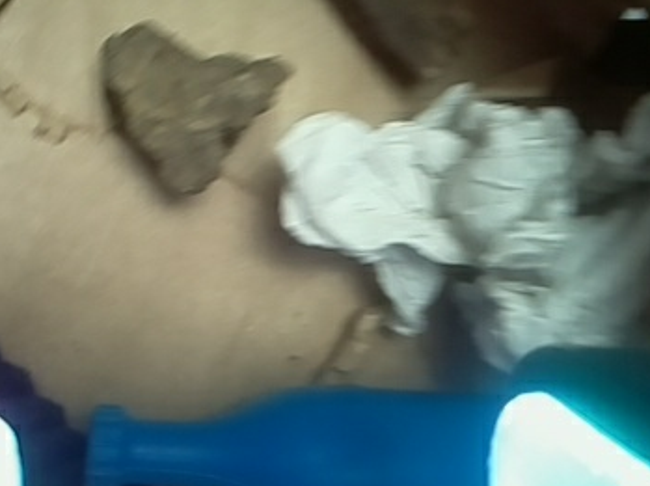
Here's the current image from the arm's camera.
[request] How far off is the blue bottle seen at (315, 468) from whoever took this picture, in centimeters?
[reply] 12.5
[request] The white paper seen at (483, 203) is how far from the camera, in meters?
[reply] 0.127
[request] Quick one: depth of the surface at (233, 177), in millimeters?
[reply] 148
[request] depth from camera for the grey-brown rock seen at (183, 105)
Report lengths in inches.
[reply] 4.6
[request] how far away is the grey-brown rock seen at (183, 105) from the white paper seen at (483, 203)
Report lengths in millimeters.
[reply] 62
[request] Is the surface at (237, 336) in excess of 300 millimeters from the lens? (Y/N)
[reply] N
